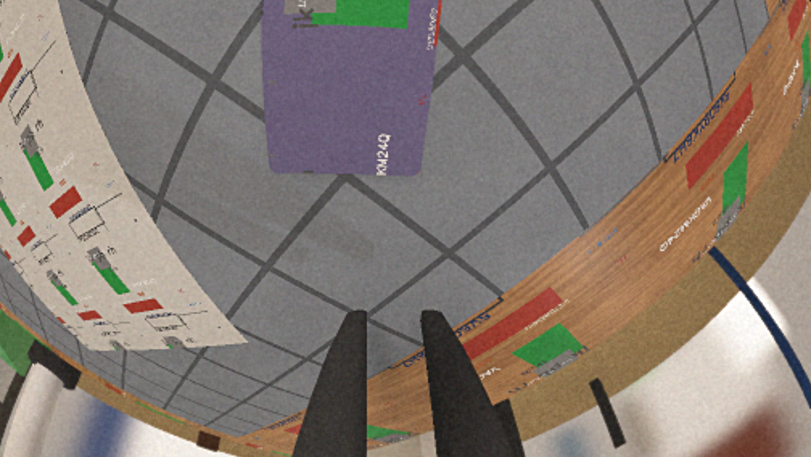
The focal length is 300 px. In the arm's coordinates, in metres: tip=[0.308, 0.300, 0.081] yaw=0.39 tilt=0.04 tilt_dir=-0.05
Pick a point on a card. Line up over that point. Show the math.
Card: at (349, 45)
Spot straight below the gripper: (389, 279)
Gap right in the picture: about -0.017 m
Gap up in the picture: about 0.097 m
Picture right, in the arm's axes = (cos(yaw), sin(yaw)) = (cos(0.39), sin(0.39)) = (0.925, 0.380)
Picture up, in the arm's axes = (-sin(yaw), cos(yaw)) = (-0.380, 0.925)
Move = gap right * picture right + gap up * picture up = -0.017 * (0.925, 0.380) + 0.097 * (-0.380, 0.925) = (-0.053, 0.083) m
Target = tip + move = (0.308, 0.300) + (-0.053, 0.083) = (0.255, 0.383) m
Distance to move = sqrt((-0.053)^2 + 0.083^2) = 0.098 m
Lined up before the move (within 0.02 m)? 0.098 >= 0.02, so no
